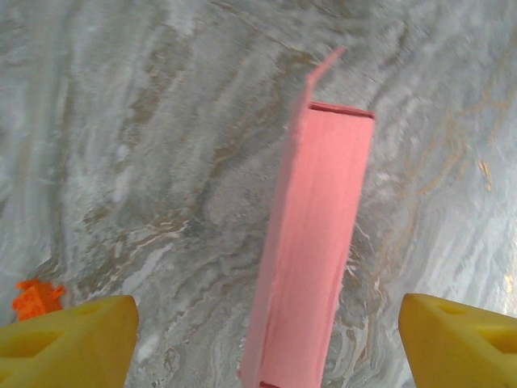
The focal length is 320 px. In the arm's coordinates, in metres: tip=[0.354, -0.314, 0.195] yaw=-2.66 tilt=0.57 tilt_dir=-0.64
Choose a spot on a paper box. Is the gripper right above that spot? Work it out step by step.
Paper box: at (315, 243)
Going straight down, the gripper lands at: (304, 271)
Error right in the image ~ 0.005 m
Error up in the image ~ 0.014 m
Image right, in the arm's axes = (cos(yaw), sin(yaw)) = (cos(-2.66), sin(-2.66)) = (-0.886, -0.463)
Image up, in the arm's axes = (-sin(yaw), cos(yaw)) = (0.463, -0.886)
Move = error right * image right + error up * image up = 0.005 * (-0.886, -0.463) + 0.014 * (0.463, -0.886) = (0.002, -0.015) m
Goal = tip + move = (0.354, -0.314) + (0.002, -0.015) = (0.356, -0.329) m
Distance to move = sqrt(0.002**2 + (-0.015)**2) = 0.015 m
Lined up (within 0.02 m)? 0.015 < 0.02, so yes
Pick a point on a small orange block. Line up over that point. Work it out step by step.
Small orange block: at (34, 297)
Going straight down, the gripper lands at: (304, 271)
Error right in the image ~ -0.276 m
Error up in the image ~ -0.053 m
Image right, in the arm's axes = (cos(yaw), sin(yaw)) = (cos(-2.66), sin(-2.66)) = (-0.886, -0.463)
Image up, in the arm's axes = (-sin(yaw), cos(yaw)) = (0.463, -0.886)
Move = error right * image right + error up * image up = -0.276 * (-0.886, -0.463) + (-0.053) * (0.463, -0.886) = (0.220, 0.175) m
Goal = tip + move = (0.354, -0.314) + (0.220, 0.175) = (0.574, -0.139) m
Distance to move = sqrt(0.220**2 + 0.175**2) = 0.281 m
Lined up already (within 0.02 m)? 0.281 >= 0.02, so no
